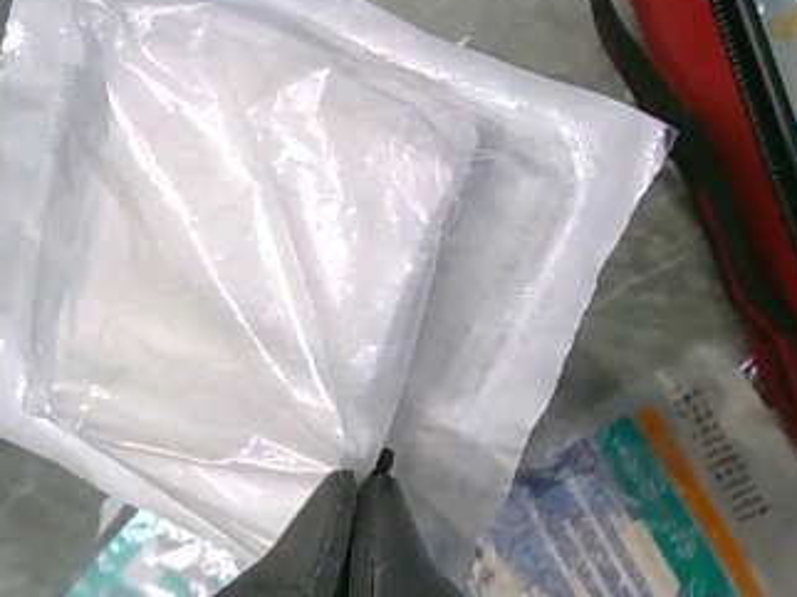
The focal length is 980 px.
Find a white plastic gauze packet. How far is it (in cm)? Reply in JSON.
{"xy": [295, 236], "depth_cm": 14.8}
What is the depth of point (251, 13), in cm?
14.9
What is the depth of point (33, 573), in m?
0.348
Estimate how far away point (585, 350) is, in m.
0.315
